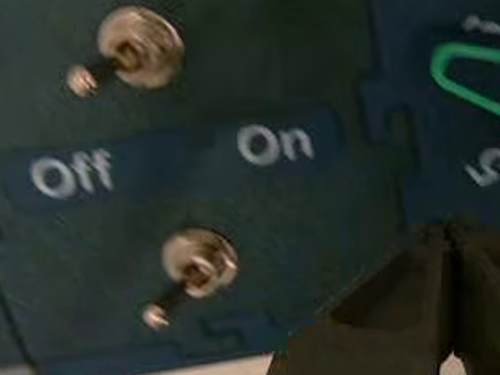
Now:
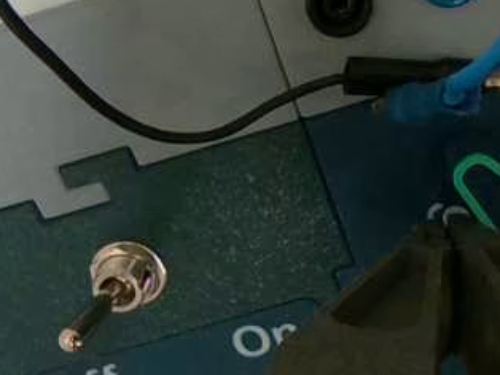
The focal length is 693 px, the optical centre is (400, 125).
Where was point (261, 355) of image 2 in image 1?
[268, 165]
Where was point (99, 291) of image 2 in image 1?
[112, 55]
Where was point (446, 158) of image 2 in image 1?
out of view
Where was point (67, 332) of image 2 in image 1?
[80, 73]
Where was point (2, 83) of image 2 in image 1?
out of view
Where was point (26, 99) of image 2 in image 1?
out of view
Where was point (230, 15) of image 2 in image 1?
out of view
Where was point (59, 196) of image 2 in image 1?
out of view
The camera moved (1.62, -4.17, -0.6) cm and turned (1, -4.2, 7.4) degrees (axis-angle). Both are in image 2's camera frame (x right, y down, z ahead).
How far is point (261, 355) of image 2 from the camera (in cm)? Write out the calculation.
In image 1: (268, 165)
Lens distortion: small
Without the rotation = (268, 165) rotated by (-1, 4.2, -7.4) degrees = (327, 190)
Shift in y = 190 - 355 = -165 px
Pixels from centre = 190 - 125 = 65 px
Depth = (focal length * move down - pixels from centre * move ahead) / shift = (693 * (-4.17) - 65 * (-0.6)) / (-165) = (-2889.81 - (-39)) / (-165) = -2850.81 / (-165) = 17.3 cm
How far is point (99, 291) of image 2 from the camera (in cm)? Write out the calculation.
In image 1: (112, 55)
Lens distortion: small
Without the rotation = (112, 55) rotated by (-1, 4.2, -7.4) degrees = (164, 102)
Shift in y = 102 - 291 = -189 px
Pixels from centre = 102 - 125 = -23 px
Depth = (focal length * move down - pixels from centre * move ahead) / shift = (693 * (-4.17) - (-23) * (-0.6)) / (-189) = (-2889.81 - 13.8) / (-189) = -2903.61 / (-189) = 15.4 cm
